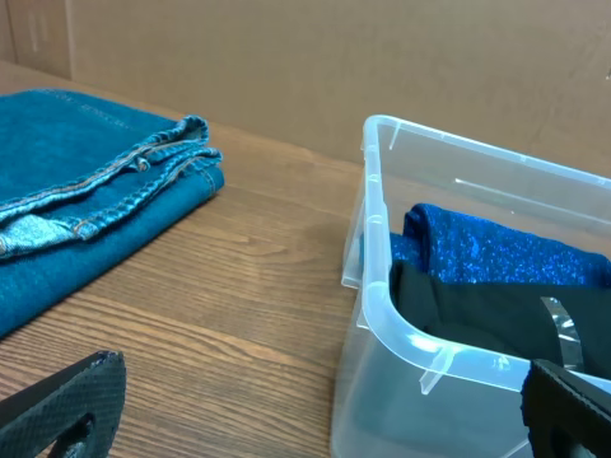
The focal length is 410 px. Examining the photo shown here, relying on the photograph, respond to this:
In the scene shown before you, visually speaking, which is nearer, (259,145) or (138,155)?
(138,155)

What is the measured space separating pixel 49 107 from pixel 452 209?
0.440m

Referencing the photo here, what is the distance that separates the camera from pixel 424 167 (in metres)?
0.387

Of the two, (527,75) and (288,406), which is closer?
(288,406)

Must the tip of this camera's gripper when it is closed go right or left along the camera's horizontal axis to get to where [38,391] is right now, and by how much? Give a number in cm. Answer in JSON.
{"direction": "left", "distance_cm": 4.9}

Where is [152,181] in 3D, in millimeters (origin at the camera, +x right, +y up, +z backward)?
(-133, 42, -365)

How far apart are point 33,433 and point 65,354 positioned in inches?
8.95

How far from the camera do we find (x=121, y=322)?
29.3 centimetres

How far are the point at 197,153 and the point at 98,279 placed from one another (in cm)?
16.7

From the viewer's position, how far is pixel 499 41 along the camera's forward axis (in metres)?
0.515

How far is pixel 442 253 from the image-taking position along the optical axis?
0.329 meters

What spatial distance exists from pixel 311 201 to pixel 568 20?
15.31 inches

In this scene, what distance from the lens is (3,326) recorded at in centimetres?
25.4

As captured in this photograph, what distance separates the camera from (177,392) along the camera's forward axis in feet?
0.848

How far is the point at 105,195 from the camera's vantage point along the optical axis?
33.9cm

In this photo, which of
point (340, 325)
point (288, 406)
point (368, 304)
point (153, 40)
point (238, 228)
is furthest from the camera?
point (153, 40)

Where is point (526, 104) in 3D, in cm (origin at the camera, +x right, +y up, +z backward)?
(30.2, 16.9, -54.9)

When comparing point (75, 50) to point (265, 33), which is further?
point (75, 50)

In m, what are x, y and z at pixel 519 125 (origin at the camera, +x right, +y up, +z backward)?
(0.300, 0.145, -0.564)

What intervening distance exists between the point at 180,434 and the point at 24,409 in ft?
0.634

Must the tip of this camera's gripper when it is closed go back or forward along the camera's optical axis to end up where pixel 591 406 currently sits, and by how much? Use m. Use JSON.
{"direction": "back", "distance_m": 0.026}

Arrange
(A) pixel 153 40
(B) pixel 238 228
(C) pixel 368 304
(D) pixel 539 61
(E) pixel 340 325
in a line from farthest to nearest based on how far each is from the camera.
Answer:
(A) pixel 153 40 > (D) pixel 539 61 > (B) pixel 238 228 > (E) pixel 340 325 > (C) pixel 368 304

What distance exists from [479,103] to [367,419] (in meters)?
0.488

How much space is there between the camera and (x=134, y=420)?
23.9 cm

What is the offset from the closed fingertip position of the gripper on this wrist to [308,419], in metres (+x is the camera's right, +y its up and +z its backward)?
(-0.001, -0.087, -0.167)

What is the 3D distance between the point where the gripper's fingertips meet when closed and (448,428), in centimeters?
12.5

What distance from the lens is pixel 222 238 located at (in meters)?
0.396
